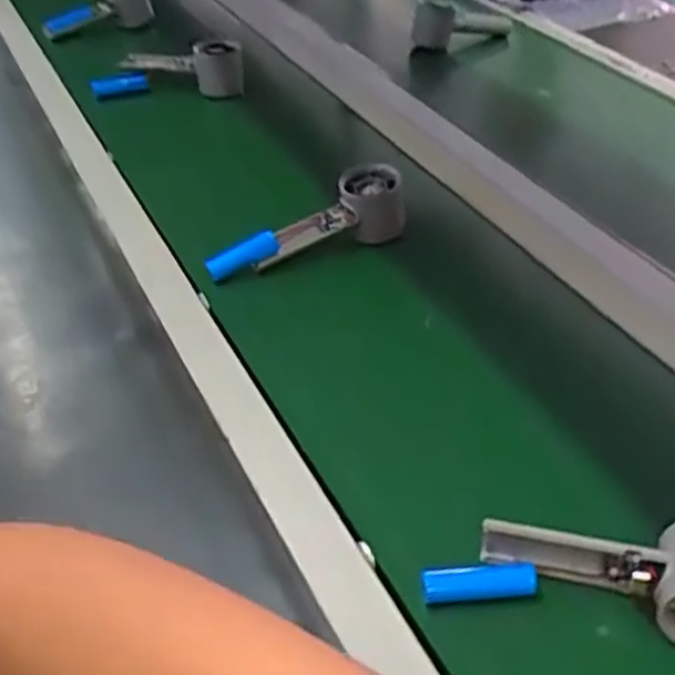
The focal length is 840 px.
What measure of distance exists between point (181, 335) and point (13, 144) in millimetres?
393

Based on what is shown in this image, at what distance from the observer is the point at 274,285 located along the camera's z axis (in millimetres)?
740

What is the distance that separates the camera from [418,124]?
3.137 ft

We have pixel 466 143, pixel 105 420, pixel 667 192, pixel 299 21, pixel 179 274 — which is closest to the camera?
pixel 105 420

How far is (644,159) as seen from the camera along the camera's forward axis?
1.292 meters

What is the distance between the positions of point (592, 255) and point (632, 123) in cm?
50.9

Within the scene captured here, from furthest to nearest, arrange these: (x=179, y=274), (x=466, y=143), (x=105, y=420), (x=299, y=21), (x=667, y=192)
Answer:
(x=667, y=192), (x=299, y=21), (x=466, y=143), (x=179, y=274), (x=105, y=420)

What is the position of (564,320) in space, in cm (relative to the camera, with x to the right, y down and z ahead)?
(28.5, -2.1, 105.2)

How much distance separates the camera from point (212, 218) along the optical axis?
1.091m

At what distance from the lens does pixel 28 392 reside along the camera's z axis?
61.6 centimetres

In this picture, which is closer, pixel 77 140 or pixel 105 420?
pixel 105 420

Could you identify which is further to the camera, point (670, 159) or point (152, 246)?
point (670, 159)

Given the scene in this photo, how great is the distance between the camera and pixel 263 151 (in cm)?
102.7

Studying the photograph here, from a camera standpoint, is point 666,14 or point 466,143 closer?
point 466,143

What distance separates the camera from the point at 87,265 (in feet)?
2.521

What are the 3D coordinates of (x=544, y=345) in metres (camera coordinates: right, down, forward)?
(0.269, 0.010, 1.089)

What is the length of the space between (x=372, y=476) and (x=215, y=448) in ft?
0.823

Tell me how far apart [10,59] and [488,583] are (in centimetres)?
92.1

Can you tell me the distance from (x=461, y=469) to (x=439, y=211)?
0.338 metres

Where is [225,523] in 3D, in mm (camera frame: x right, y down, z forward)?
(-74, 124, 556)

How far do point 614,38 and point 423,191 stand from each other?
56.4 centimetres

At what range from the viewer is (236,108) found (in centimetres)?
100.4

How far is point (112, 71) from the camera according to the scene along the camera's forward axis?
96.9 cm
